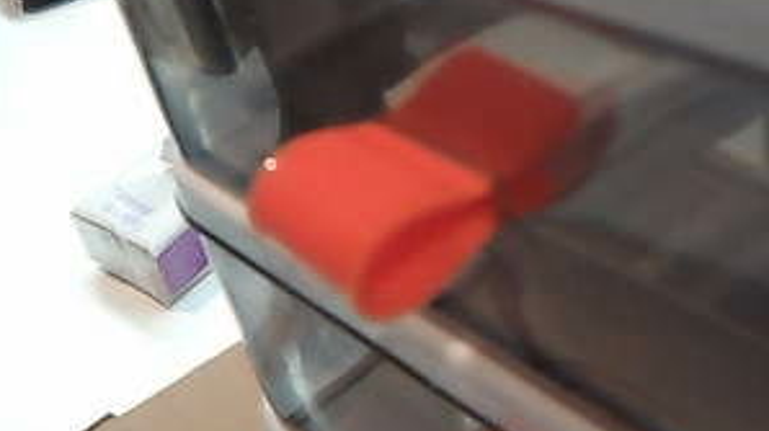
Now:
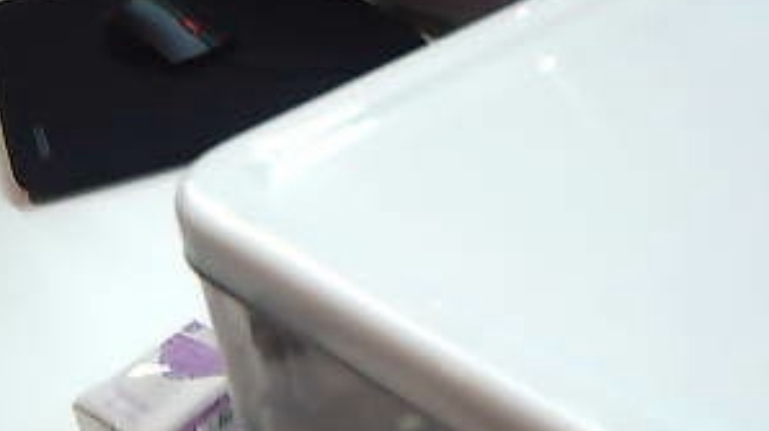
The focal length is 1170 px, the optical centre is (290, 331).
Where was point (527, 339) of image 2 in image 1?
out of view
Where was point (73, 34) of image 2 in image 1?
out of view
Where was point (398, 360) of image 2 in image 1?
out of view
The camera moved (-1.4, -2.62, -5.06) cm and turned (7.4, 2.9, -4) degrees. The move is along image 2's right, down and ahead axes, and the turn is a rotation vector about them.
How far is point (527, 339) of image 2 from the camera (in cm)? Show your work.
Same point in image 1: out of view, so can't triangulate
Depth ≈ 13.3 cm
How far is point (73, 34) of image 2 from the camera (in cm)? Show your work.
Same point in image 1: out of view, so can't triangulate
Depth ≈ 91.9 cm
